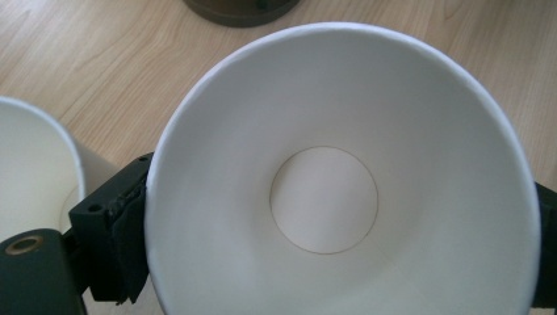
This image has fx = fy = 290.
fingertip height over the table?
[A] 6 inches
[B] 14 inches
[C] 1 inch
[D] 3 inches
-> D
